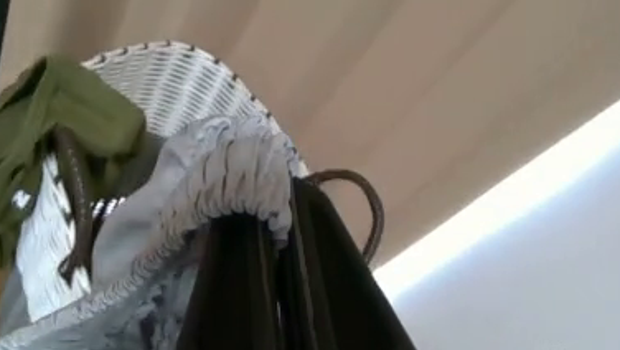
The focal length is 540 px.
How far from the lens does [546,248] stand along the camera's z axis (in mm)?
816

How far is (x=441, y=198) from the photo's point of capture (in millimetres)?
1006

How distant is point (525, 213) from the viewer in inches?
33.81

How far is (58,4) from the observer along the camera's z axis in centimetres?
74.5

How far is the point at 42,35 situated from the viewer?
0.788 m

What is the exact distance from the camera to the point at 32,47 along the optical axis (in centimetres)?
80.3

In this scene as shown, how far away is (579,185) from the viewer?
80.0 centimetres
